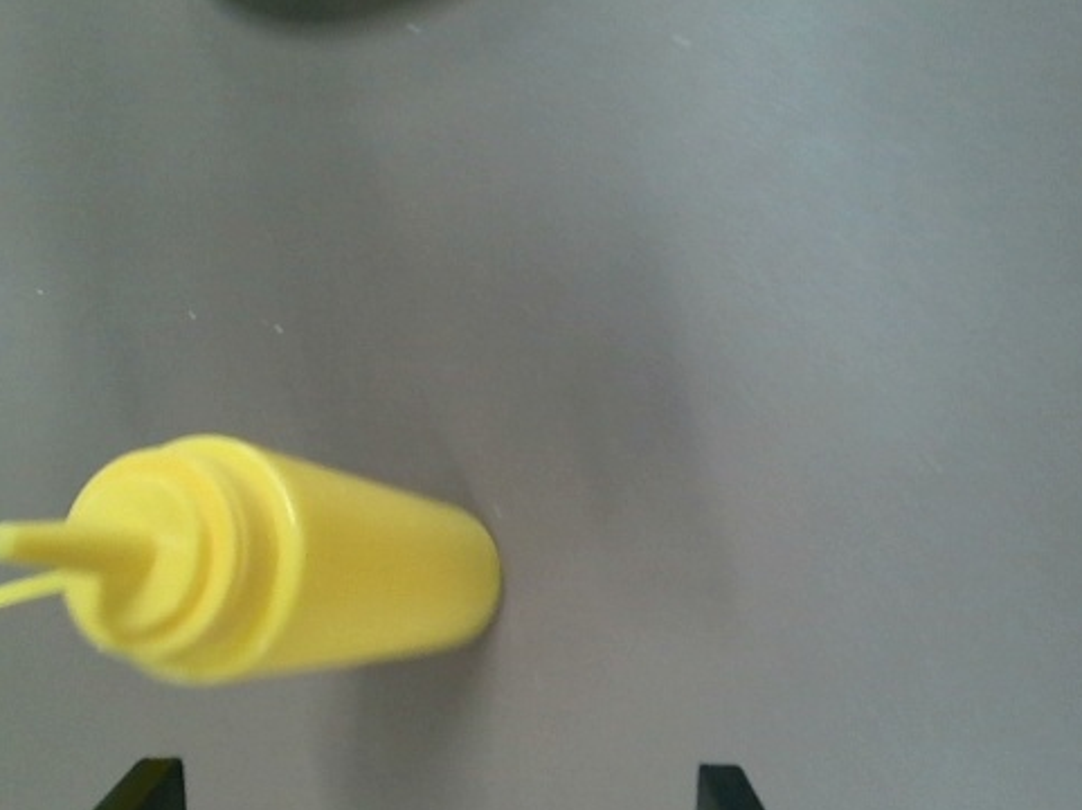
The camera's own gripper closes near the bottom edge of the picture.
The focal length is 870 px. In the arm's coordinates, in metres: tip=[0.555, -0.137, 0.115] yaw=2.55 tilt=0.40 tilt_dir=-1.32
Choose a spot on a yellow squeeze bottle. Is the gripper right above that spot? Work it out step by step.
Yellow squeeze bottle: pixel (214, 559)
Going straight down, the gripper lands at: (579, 706)
Gap right in the image ~ -0.031 m
Gap up in the image ~ 0.042 m
Image right, in the arm's axes = (cos(yaw), sin(yaw)) = (cos(2.55), sin(2.55)) = (-0.830, 0.558)
Image up, in the arm's axes = (-sin(yaw), cos(yaw)) = (-0.558, -0.830)
Move = gap right * image right + gap up * image up = -0.031 * (-0.830, 0.558) + 0.042 * (-0.558, -0.830) = (0.002, -0.052) m
New position = tip + move = (0.555, -0.137) + (0.002, -0.052) = (0.557, -0.189) m
Distance to move = sqrt(0.002**2 + (-0.052)**2) = 0.052 m
Lined up (within 0.02 m)? 0.052 >= 0.02, so no
